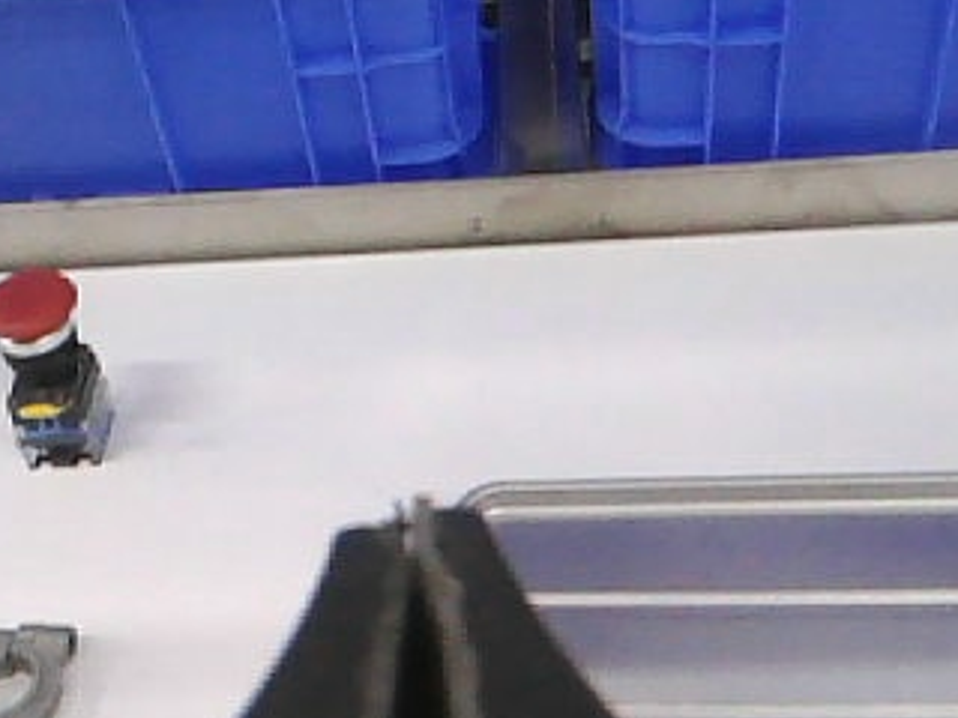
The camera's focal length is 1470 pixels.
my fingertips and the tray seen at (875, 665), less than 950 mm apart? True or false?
true

